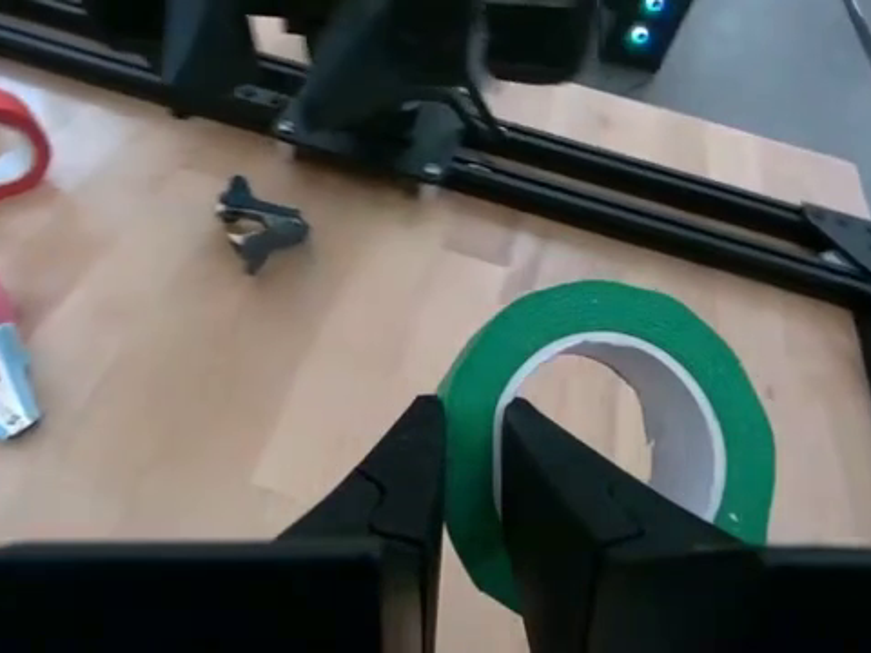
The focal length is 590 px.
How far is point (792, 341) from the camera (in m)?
0.387
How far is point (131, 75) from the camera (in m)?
0.434
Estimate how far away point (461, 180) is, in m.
0.422
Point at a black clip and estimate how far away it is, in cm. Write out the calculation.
Position in the image: (260, 220)
Opposite edges: (230, 178), (278, 249)
Span in pixels = √((278 − 230)² + (249 − 178)²) = 86 px
Physical span ≈ 5.4 cm
Depth = focal length × physical span / span in pixels = 590 × 5.4 / 86 = 37.0 cm
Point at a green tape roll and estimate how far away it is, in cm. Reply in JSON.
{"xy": [605, 434], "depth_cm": 32.5}
